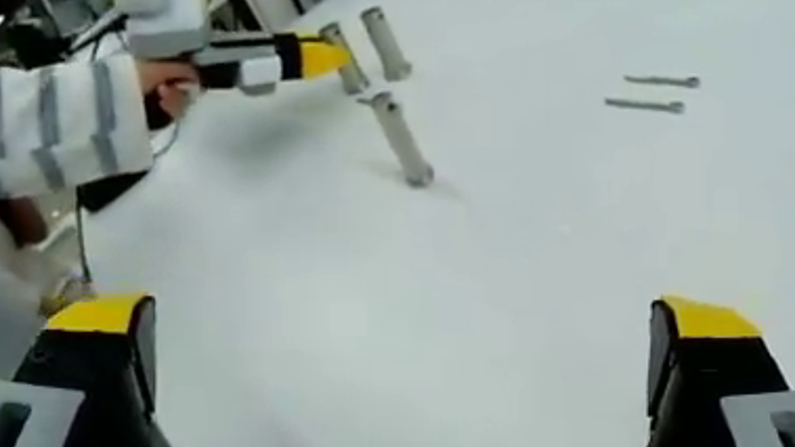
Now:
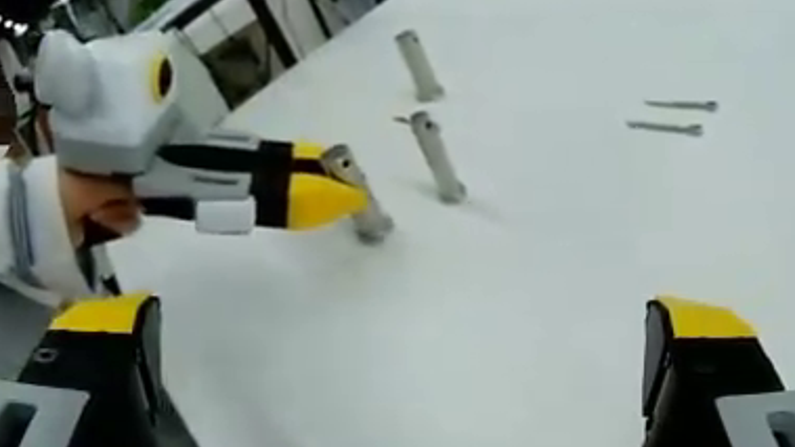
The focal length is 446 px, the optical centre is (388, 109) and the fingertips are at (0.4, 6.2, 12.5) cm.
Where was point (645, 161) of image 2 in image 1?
[622, 140]
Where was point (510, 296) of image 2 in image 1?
[483, 284]
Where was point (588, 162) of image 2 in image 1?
[562, 141]
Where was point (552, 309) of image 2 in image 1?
[527, 298]
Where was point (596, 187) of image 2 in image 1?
[571, 168]
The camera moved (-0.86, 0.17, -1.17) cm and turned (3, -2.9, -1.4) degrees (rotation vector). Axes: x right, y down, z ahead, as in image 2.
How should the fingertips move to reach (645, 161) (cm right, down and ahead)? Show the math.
Match in image 1: (622, 140)
Lens distortion: too large to triangulate
Depth ≈ 23.2 cm
Right of the camera ≈ 15.2 cm
Down from the camera ≈ 3.1 cm
From the fingertips = (right, down, depth) - fingertips = (15.2, 3.1, 23.2) - (0.4, 6.2, 12.5) = (14.8, -3.1, 10.7) cm
Between the fingers? no
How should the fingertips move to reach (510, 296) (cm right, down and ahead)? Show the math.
Match in image 1: (483, 284)
Lens distortion: too large to triangulate
Depth ≈ 20.0 cm
Right of the camera ≈ 6.0 cm
Down from the camera ≈ 9.2 cm
From the fingertips = (right, down, depth) - fingertips = (6.0, 9.2, 20.0) - (0.4, 6.2, 12.5) = (5.6, 3.0, 7.5) cm
Between the fingers? no
